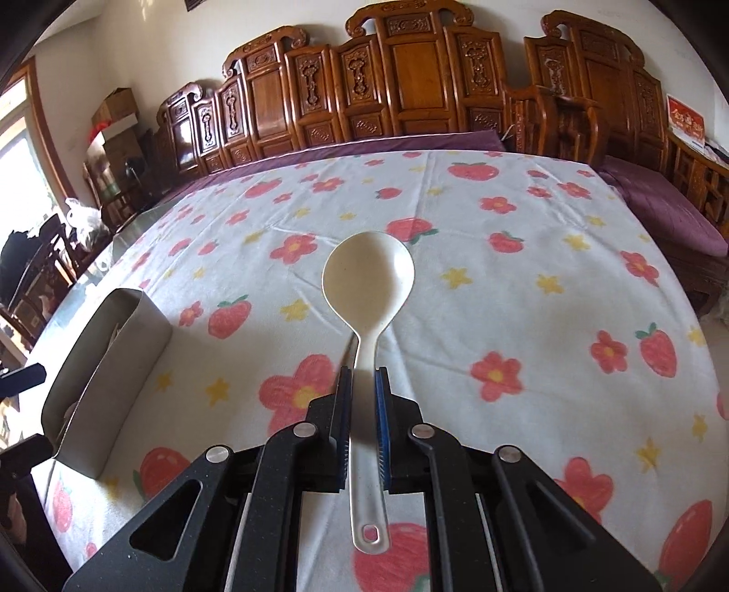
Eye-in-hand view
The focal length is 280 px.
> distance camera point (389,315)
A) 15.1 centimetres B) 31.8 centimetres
A) 15.1 centimetres
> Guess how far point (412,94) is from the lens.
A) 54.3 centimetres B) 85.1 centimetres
B) 85.1 centimetres
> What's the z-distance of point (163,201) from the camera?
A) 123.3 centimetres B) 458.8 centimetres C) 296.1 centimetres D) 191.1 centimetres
A) 123.3 centimetres
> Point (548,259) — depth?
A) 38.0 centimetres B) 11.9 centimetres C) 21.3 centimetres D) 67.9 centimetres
C) 21.3 centimetres
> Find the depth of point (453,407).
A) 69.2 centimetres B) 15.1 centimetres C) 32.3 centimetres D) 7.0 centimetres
B) 15.1 centimetres
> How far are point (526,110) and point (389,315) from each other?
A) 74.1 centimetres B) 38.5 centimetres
A) 74.1 centimetres
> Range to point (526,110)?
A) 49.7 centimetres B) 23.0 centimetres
A) 49.7 centimetres
